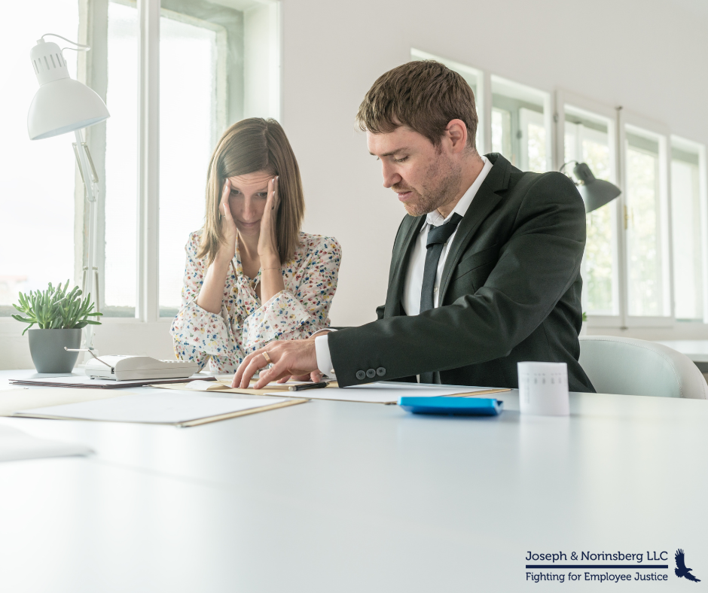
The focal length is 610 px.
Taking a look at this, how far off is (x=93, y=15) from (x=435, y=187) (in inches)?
61.1

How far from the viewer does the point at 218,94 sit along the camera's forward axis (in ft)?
8.56

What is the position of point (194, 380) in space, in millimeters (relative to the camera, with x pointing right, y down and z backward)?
(-323, 171, -1236)

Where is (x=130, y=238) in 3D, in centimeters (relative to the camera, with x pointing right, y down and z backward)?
(-84, -22, -229)

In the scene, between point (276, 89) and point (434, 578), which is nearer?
point (434, 578)

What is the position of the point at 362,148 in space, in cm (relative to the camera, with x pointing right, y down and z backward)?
(4, -71, -291)

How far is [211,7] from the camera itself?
258cm

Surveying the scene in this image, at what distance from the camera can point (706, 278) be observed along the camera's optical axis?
16.8 ft

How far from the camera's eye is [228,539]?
30cm

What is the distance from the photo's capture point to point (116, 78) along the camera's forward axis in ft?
7.50

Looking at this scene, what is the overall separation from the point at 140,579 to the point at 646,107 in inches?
200

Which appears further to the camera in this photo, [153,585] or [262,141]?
[262,141]

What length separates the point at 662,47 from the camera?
185 inches

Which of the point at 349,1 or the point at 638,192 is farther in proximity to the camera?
the point at 638,192

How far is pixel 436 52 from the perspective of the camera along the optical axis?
3.21 meters

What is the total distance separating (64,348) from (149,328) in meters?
0.66

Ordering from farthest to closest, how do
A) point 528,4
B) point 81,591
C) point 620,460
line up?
1. point 528,4
2. point 620,460
3. point 81,591

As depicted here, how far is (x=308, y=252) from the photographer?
192 centimetres

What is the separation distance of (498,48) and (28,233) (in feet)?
9.02

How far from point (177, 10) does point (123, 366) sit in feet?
5.91

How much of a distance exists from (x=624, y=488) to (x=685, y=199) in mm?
5451

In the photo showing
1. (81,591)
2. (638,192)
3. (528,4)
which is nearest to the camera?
(81,591)

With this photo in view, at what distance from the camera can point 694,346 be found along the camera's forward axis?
2881 mm
